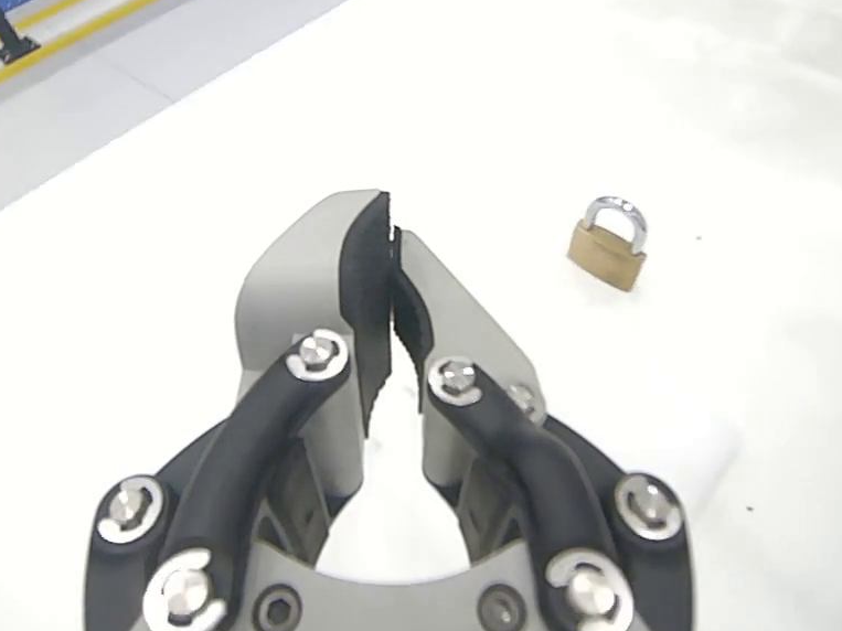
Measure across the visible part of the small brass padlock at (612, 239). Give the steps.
Real span ≈ 4.3 cm
Edge pixels: (578, 222), (645, 256)
Span in pixels = √((645 - 578)² + (256 - 222)²) = 75 px
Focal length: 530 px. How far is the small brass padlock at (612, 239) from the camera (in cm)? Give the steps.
Distance from the camera = focal length · real span / span in pixels = 530 · 4.3 / 75 = 30.4 cm
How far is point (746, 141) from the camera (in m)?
0.40
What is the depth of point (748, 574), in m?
0.23
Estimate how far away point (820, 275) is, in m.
0.32
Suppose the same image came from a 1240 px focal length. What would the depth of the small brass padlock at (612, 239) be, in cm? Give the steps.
Distance from the camera = focal length · real span / span in pixels = 1240 · 4.3 / 75 = 71.1 cm
